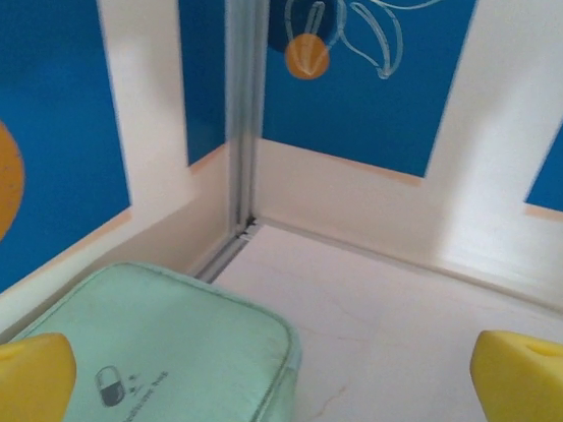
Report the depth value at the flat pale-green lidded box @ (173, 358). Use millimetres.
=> 326
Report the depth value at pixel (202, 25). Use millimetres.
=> 462
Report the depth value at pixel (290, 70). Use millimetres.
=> 557
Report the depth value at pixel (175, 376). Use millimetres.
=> 314
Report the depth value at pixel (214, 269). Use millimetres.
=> 571
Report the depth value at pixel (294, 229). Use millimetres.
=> 679
